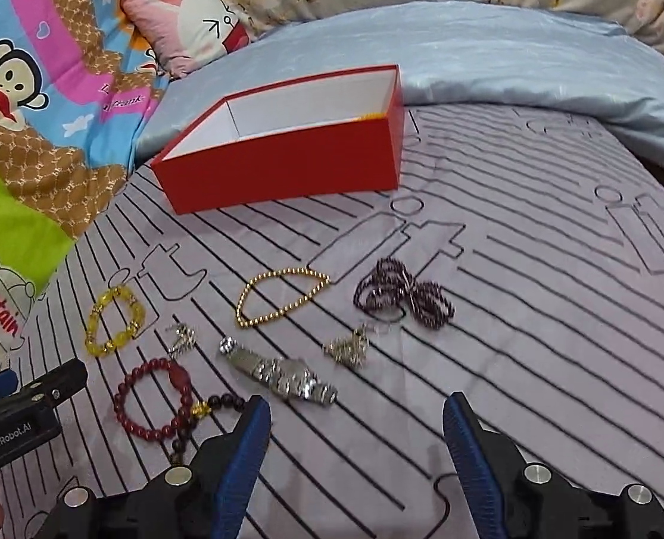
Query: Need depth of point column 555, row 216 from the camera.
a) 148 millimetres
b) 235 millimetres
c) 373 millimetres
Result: b)
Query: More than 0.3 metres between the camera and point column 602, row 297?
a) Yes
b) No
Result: b)
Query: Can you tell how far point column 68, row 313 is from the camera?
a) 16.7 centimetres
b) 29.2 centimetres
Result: b)
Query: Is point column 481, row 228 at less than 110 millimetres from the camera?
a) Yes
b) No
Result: b)
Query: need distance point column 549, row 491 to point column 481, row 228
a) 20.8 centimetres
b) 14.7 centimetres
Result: a)
